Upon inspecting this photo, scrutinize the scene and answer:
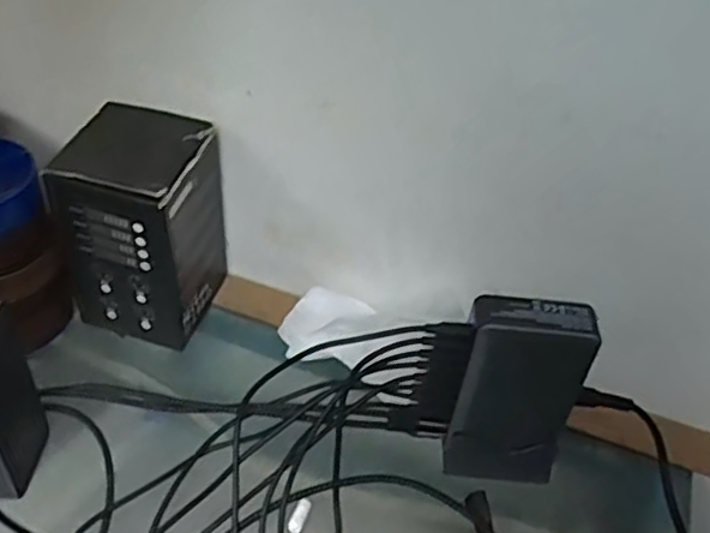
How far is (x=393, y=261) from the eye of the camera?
1.799ft

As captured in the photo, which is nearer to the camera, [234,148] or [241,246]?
[234,148]

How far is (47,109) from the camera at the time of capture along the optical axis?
55.8 cm

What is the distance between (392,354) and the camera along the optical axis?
1.513 feet

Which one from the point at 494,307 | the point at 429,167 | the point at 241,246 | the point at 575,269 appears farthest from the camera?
the point at 241,246

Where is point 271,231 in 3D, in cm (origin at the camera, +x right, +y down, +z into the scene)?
(-6.5, -2.8, 58.0)

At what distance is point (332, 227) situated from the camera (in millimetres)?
552

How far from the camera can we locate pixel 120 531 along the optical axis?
0.449 meters

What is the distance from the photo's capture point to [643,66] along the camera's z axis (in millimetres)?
404

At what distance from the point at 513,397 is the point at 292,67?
0.256m

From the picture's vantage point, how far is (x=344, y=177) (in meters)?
0.510

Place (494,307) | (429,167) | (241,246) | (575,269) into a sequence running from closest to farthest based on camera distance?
1. (494,307)
2. (429,167)
3. (575,269)
4. (241,246)

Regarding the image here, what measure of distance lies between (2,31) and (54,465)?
0.309 metres

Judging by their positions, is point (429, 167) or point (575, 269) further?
point (575, 269)

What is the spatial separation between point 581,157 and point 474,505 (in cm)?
23.1

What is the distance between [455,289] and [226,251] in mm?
195

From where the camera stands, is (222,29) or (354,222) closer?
(222,29)

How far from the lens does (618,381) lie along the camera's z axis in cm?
58.4

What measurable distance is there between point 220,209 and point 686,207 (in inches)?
13.02

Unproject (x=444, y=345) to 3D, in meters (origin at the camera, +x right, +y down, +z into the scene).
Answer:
(0.053, 0.046, 0.436)

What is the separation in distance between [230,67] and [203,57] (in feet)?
0.071

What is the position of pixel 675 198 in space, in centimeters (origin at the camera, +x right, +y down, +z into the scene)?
(20.1, -4.2, 46.5)

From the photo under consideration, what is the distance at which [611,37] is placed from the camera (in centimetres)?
39.7
